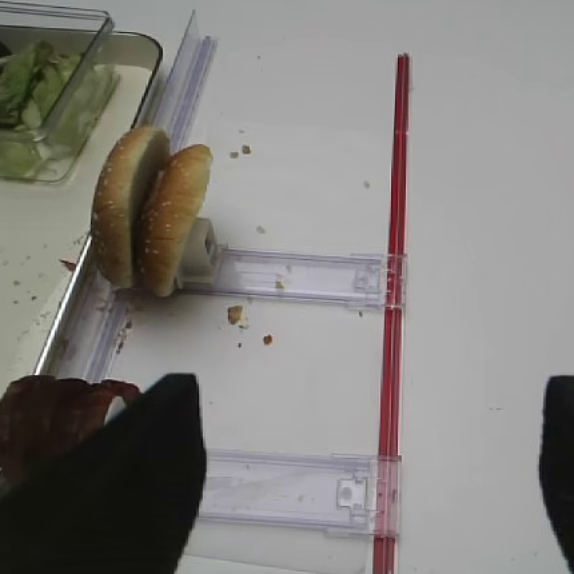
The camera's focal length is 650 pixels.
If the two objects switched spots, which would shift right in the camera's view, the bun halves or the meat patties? the meat patties
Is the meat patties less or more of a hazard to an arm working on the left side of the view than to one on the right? more
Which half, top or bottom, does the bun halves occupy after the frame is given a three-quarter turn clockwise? bottom
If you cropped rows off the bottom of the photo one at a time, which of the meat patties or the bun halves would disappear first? the meat patties
